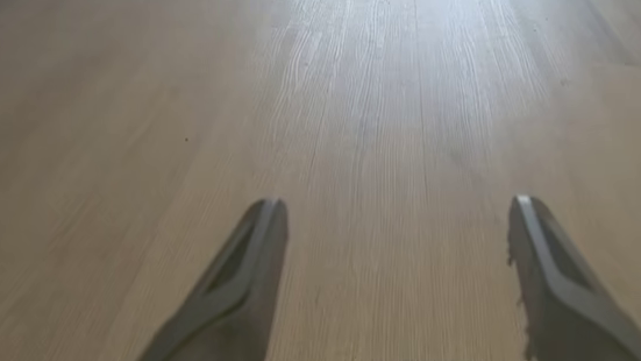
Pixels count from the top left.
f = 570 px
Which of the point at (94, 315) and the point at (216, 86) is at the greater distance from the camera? The point at (216, 86)
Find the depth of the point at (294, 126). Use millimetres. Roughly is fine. ~1018mm
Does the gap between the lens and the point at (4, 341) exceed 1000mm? No
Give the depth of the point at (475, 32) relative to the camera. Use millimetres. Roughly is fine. ~1346mm
